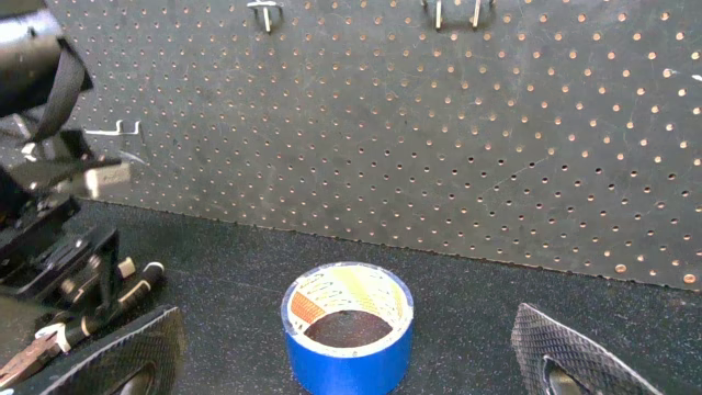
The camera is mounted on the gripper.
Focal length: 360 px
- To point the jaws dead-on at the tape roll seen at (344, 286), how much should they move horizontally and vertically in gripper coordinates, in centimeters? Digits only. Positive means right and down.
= [-0.6, 12.7]
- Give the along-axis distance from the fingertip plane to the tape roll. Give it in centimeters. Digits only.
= 15.2
